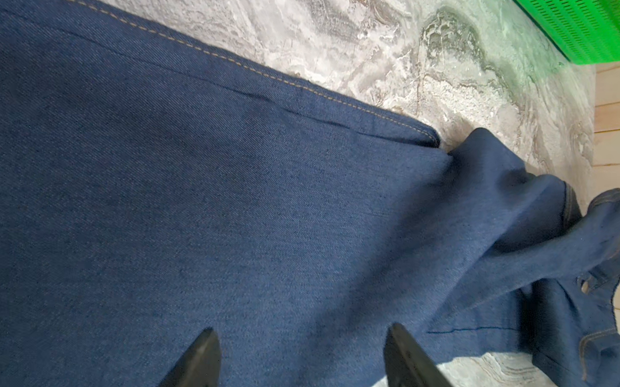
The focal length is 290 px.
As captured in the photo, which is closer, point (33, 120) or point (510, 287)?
point (33, 120)

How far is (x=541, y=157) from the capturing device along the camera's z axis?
0.415 metres

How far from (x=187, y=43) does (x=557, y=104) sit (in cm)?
54.9

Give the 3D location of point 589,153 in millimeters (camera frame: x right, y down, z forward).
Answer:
(507, -69, 536)

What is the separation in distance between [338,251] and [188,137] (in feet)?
0.378

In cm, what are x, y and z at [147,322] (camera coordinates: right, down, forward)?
(-7.8, 5.7, 13.8)

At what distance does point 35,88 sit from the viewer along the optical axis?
0.116 meters

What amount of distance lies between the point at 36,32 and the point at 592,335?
55.7 cm

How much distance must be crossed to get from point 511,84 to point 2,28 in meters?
0.465

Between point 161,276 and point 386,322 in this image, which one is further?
point 386,322

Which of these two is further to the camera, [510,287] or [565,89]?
[565,89]

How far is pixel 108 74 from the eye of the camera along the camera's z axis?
0.428ft

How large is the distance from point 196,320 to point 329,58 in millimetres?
178

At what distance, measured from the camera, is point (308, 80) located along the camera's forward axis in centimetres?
19.4

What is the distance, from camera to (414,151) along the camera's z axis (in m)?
0.236

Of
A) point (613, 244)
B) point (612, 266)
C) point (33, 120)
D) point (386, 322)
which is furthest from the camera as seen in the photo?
point (612, 266)

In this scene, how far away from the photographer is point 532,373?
0.391 meters

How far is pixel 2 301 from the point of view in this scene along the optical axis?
11.0 cm

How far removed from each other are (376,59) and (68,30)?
7.85 inches

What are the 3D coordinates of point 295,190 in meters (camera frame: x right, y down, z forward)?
(-0.010, -0.002, 0.180)

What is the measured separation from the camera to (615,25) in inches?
14.37

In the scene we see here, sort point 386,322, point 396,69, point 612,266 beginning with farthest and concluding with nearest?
point 612,266 > point 396,69 > point 386,322

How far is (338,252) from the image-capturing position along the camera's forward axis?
0.197 metres
